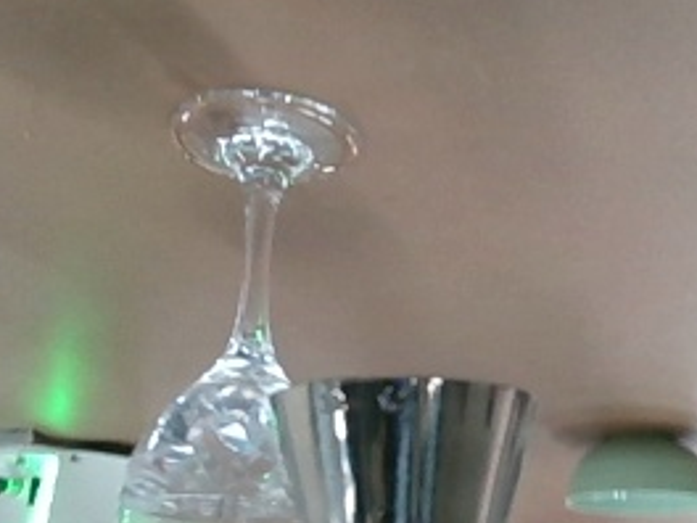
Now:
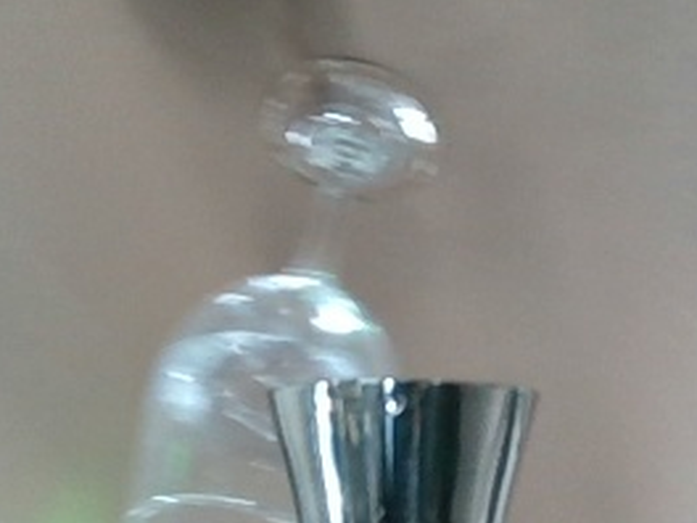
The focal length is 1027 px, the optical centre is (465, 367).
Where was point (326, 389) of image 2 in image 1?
moved
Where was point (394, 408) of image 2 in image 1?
moved
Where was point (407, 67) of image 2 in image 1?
[316, 88]
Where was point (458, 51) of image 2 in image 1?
[368, 76]
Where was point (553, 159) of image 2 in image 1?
[489, 143]
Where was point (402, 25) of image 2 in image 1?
[301, 59]
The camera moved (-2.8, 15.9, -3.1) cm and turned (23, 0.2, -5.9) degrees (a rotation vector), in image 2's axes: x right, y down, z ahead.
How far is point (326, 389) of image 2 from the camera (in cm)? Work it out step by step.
Same point in image 1: it moved, so can't triangulate
Estimated depth ~ 14.0 cm
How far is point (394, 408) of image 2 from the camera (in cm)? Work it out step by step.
Same point in image 1: it moved, so can't triangulate
Estimated depth ~ 13.8 cm
